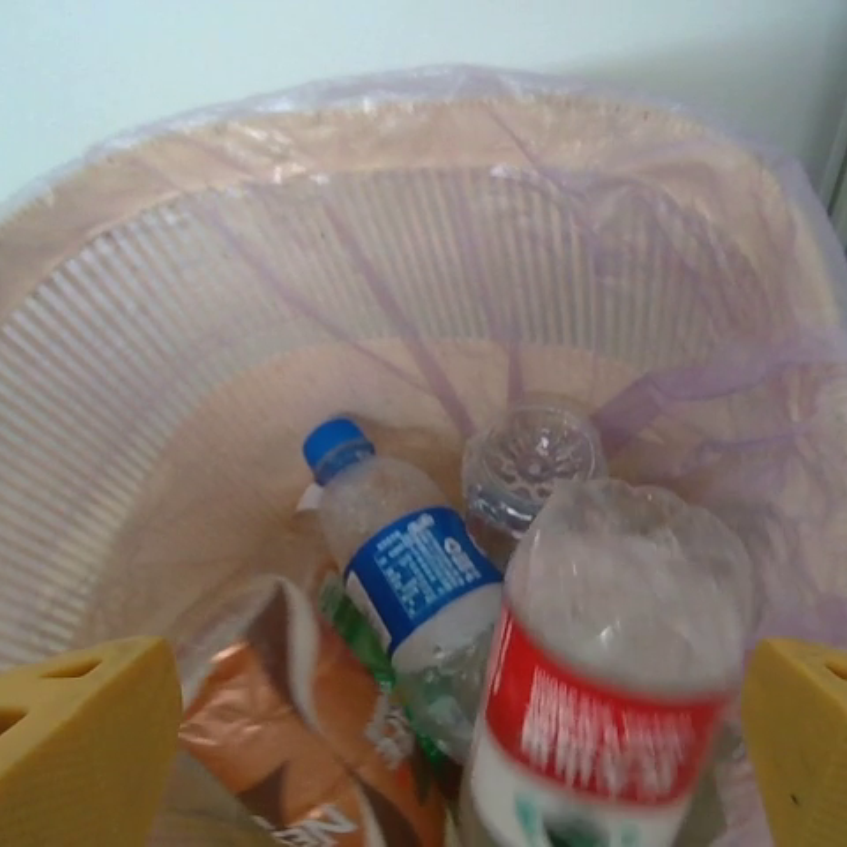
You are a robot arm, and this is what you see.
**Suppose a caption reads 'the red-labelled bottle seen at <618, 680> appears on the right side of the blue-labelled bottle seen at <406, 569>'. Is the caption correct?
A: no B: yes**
B

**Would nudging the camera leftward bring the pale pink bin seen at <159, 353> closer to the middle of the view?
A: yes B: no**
A

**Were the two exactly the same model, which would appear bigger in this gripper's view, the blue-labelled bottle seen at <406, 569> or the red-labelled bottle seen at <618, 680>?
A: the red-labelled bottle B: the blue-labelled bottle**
A

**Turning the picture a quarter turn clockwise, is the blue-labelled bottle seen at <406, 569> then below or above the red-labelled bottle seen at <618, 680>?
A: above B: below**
A

